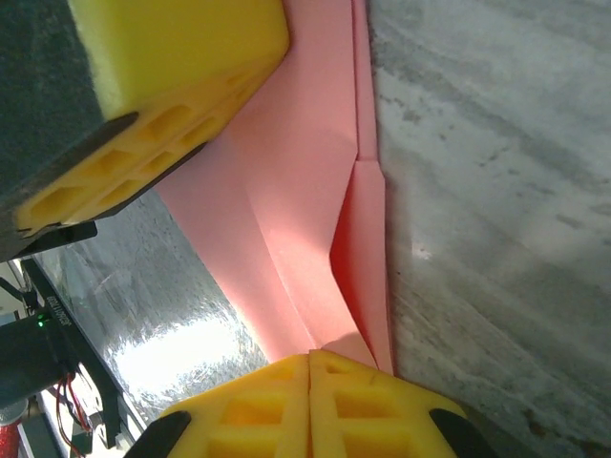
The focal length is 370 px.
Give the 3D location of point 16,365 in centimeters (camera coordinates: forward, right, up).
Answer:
(27.8, -21.8, -10.3)

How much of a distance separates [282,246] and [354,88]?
0.135 ft

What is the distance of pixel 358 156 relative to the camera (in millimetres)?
71

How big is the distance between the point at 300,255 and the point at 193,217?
0.162 ft

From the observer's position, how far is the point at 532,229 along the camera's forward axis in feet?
0.176

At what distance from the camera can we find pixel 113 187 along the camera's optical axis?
0.257 ft

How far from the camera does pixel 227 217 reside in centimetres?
10.7

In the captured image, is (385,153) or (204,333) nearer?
(385,153)

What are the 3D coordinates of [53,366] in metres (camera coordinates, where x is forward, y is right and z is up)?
(0.294, -0.201, -0.110)

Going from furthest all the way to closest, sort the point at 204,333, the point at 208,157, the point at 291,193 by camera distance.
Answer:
the point at 204,333
the point at 208,157
the point at 291,193

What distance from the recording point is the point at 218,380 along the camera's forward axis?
139 millimetres

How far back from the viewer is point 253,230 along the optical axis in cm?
10.0

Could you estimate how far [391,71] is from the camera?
2.46 inches

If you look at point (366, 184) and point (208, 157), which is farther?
point (208, 157)

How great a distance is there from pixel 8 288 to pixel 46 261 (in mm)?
94

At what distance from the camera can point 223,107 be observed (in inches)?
3.13

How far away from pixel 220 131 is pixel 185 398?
128 millimetres

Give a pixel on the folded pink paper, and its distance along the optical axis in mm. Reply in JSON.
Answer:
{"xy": [287, 219], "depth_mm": 88}
